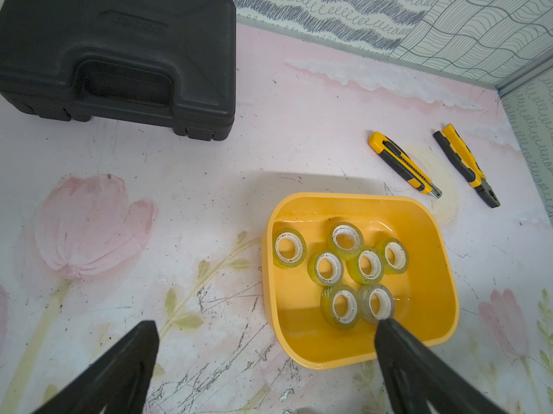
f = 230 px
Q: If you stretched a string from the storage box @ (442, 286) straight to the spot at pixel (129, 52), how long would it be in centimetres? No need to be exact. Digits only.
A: 45
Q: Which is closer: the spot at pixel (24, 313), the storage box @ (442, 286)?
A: spot at pixel (24, 313)
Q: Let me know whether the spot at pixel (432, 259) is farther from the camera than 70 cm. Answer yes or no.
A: no
